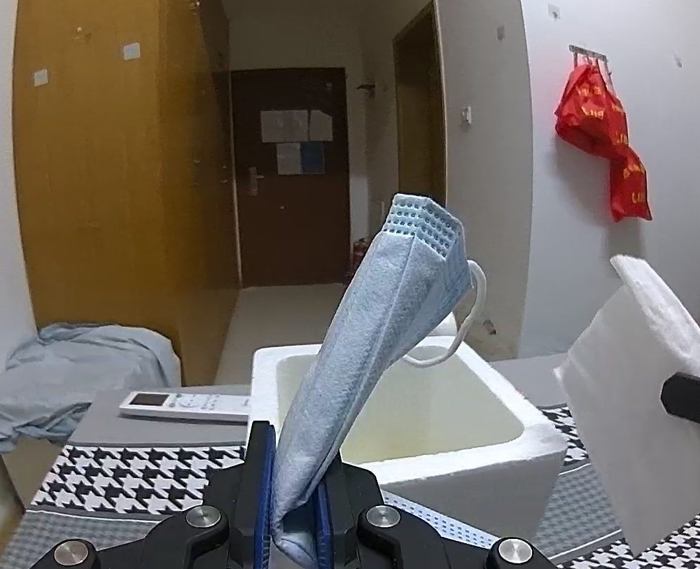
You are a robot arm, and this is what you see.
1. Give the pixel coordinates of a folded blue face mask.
(379, 324)
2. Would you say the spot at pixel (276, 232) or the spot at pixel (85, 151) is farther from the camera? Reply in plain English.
Of the spot at pixel (276, 232) and the spot at pixel (85, 151), the one farther from the camera is the spot at pixel (276, 232).
